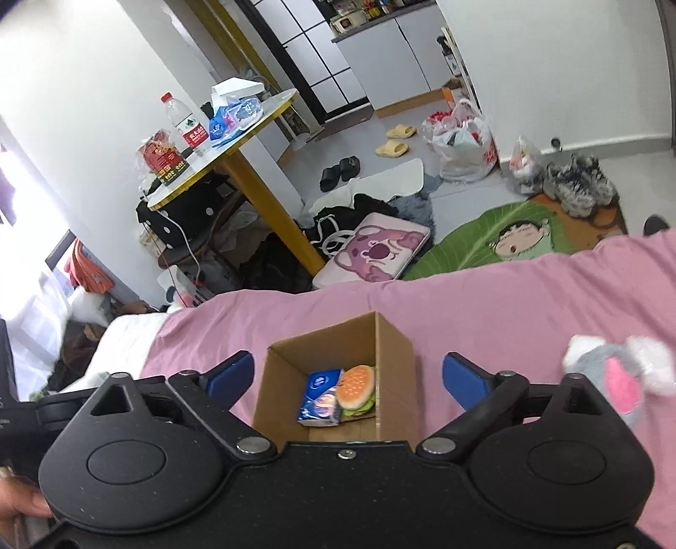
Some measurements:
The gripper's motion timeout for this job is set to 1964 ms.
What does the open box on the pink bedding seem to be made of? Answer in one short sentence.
It seems to be made of brown cardboard.
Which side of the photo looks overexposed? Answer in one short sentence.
The left side looks overexposed, with bright light washing it out.
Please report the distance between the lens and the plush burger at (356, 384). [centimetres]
32.0
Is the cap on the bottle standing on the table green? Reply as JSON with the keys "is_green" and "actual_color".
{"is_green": false, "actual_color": "red"}
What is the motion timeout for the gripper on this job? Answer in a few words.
1964 ms
